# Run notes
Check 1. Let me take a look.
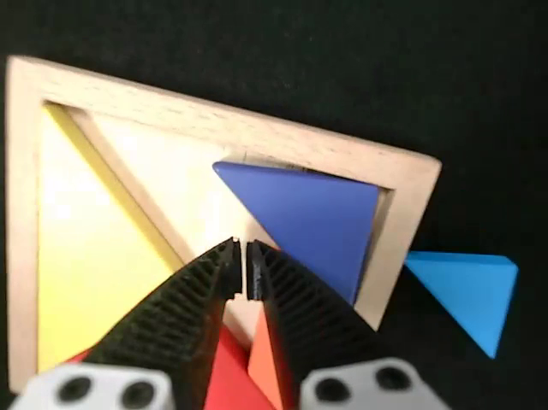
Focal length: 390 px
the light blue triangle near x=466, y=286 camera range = 12.0 centimeters
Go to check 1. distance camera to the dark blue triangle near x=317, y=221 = 11.5 centimeters
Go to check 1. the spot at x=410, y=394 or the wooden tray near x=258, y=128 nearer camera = The spot at x=410, y=394
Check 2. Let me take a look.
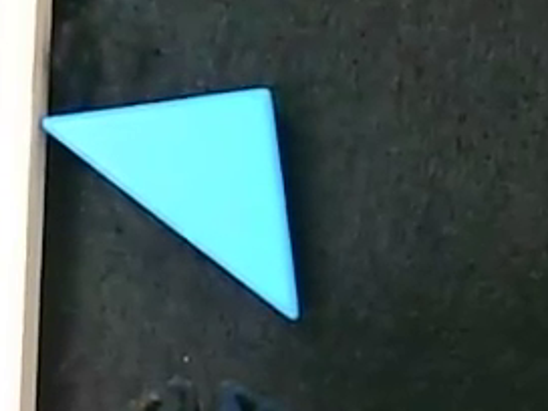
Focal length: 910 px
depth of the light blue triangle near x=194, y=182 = 13.6 centimeters
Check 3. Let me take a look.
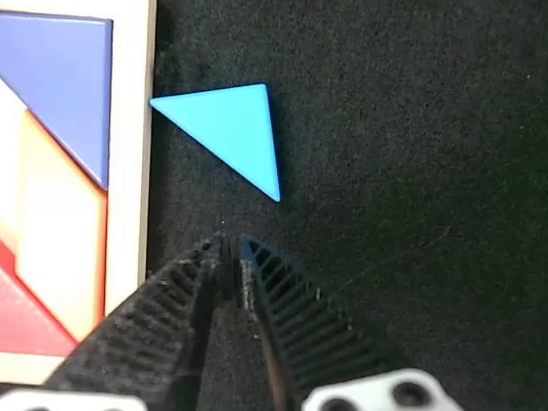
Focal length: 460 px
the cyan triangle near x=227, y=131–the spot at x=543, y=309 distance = 11.3 centimeters
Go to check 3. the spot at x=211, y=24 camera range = 13.6 centimeters
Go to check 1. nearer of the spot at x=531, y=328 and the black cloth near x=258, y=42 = The black cloth near x=258, y=42
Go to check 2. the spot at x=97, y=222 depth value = 14.3 centimeters
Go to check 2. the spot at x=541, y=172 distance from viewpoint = 14.3 centimeters
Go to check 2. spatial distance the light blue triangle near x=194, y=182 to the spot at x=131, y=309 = 2.4 centimeters
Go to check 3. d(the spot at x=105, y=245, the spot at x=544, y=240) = 13.4 centimeters
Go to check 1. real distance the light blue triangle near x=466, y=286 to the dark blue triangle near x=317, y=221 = 5.1 centimeters
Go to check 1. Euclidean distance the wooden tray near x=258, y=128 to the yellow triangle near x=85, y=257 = 7.0 centimeters
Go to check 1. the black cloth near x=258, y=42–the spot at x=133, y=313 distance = 7.8 centimeters
